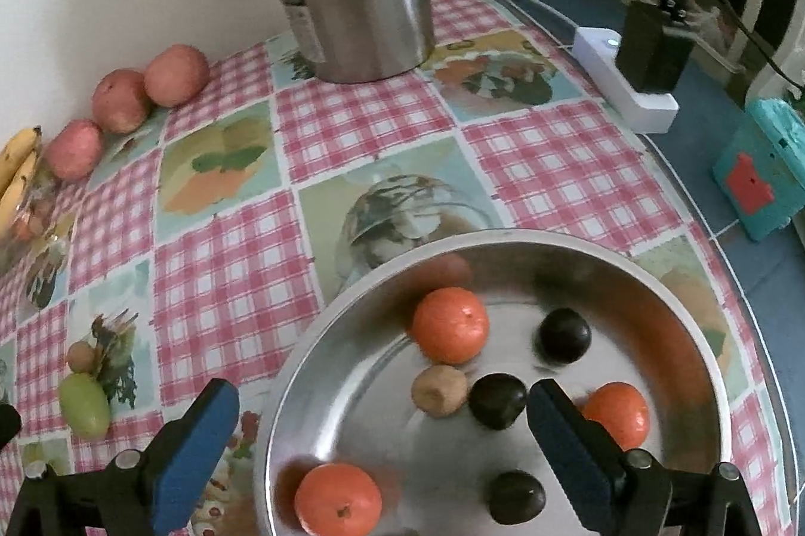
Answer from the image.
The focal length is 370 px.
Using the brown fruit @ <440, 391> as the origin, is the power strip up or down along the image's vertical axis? up
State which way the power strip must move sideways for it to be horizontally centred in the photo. left
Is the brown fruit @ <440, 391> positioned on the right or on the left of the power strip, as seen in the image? left
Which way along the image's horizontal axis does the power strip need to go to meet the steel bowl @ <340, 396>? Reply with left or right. left
